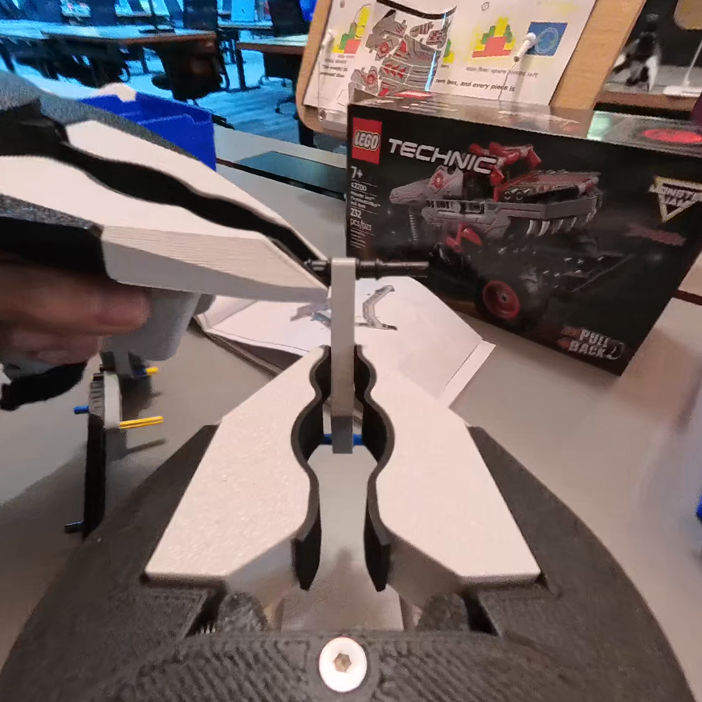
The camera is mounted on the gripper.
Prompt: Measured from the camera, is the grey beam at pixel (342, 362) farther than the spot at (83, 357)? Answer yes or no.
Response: No

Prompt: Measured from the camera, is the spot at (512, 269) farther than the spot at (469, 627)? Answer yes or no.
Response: Yes

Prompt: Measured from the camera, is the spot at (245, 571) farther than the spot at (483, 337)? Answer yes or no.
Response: No

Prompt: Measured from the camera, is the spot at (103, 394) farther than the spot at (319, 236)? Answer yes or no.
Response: No

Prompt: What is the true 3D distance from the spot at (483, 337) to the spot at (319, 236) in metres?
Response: Best guess: 0.244 meters.

